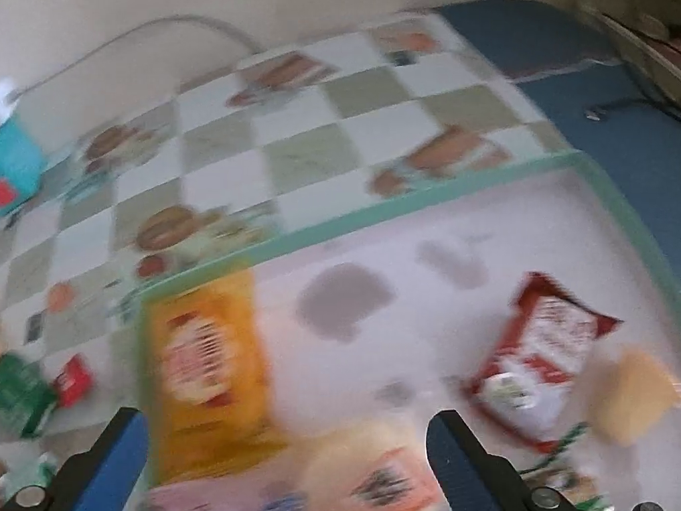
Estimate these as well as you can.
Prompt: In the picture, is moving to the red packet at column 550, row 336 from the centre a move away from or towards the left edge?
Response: away from

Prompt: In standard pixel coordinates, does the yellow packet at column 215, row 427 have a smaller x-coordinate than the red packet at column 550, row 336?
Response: yes

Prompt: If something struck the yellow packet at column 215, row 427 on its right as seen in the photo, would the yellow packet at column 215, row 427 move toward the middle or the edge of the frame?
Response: the edge

